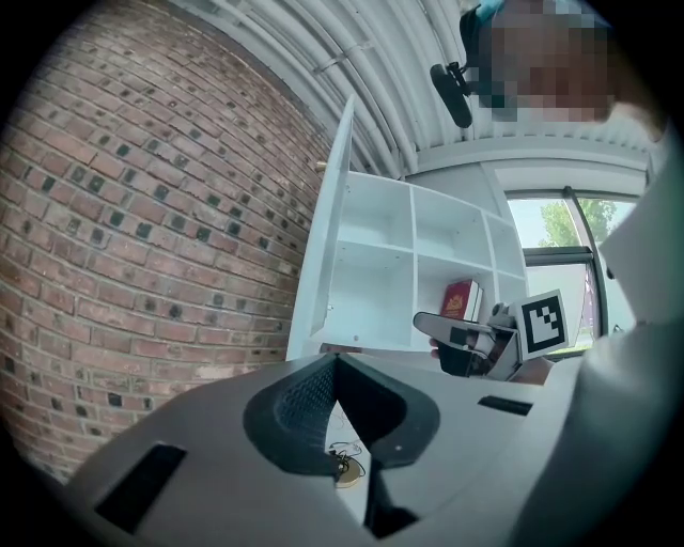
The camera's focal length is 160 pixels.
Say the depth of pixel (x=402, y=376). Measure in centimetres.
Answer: 7.1 cm.
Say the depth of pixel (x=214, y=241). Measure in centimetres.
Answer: 42.3 cm.
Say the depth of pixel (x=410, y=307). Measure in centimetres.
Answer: 48.9 cm.
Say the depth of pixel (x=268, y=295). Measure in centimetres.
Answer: 58.1 cm.
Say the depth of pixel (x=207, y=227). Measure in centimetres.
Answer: 40.5 cm.
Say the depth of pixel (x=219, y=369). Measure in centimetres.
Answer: 39.9 cm.
